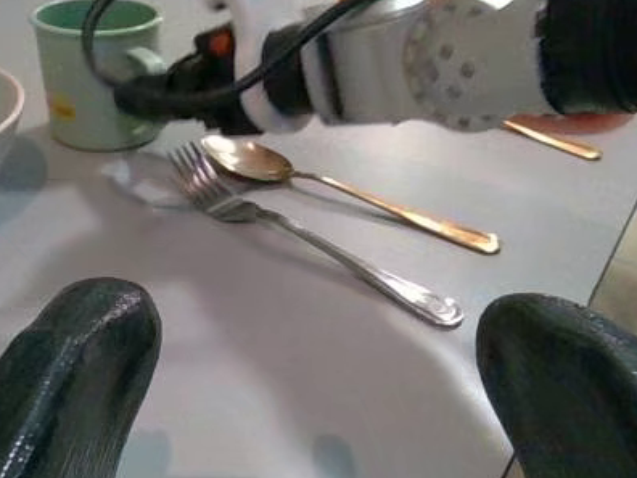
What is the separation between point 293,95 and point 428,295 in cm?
11.5

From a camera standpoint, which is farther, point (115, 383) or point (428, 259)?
point (428, 259)

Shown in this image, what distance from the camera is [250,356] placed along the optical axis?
0.274 m

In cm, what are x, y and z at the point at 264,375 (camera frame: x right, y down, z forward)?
(-2.2, 5.7, 26.6)

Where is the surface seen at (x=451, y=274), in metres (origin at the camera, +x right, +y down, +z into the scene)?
(0.068, 0.019, 0.338)

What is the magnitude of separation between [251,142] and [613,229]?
0.226 meters

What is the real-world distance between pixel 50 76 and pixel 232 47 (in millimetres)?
134

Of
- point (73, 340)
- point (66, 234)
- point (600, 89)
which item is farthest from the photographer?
point (66, 234)

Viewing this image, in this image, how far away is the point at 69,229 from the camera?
1.093 ft

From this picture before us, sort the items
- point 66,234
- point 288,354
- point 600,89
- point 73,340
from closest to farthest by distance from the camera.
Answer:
1. point 73,340
2. point 600,89
3. point 288,354
4. point 66,234

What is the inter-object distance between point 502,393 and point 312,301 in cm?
21.1

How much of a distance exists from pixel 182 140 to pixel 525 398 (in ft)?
1.194

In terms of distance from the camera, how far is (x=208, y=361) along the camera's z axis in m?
0.269

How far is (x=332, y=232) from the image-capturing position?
0.357 metres

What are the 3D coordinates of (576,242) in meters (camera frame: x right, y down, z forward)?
(0.144, 0.002, 0.376)

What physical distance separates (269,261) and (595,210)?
21.1 cm

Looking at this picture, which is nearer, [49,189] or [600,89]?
[600,89]

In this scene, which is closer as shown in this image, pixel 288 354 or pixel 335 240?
pixel 288 354

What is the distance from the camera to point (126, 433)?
92 mm

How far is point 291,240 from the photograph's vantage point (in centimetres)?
34.7

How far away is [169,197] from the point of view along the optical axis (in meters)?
0.368

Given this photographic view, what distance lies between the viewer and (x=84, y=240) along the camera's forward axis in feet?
1.072

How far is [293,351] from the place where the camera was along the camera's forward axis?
279 millimetres
